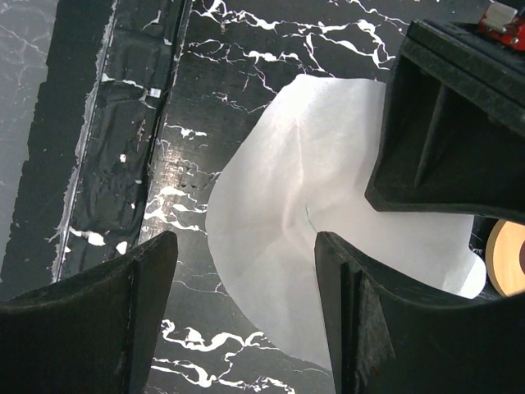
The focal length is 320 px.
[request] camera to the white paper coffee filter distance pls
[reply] approximately 16.3cm
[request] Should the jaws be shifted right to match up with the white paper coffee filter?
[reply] yes
